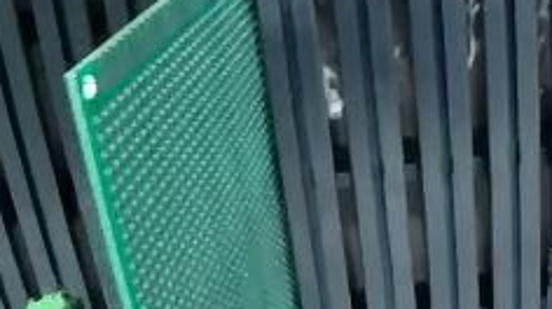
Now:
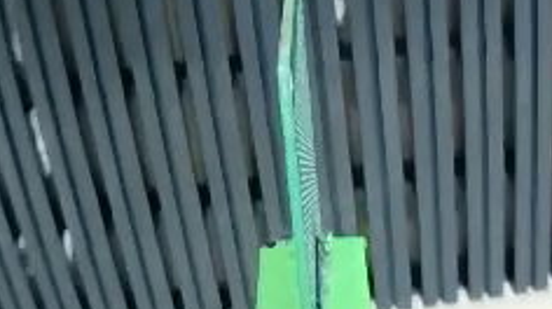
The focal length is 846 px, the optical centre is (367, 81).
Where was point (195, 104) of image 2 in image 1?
hidden
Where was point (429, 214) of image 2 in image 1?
out of view
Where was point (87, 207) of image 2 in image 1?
out of view
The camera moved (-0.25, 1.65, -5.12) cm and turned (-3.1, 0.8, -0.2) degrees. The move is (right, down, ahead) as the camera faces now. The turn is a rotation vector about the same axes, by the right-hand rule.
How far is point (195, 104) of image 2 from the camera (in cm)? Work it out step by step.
Match in image 1: hidden, so can't triangulate
Depth by eye ≈ 24.0 cm
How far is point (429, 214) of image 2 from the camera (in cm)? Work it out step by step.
Match in image 1: out of view, so can't triangulate
Depth by eye ≈ 26.2 cm
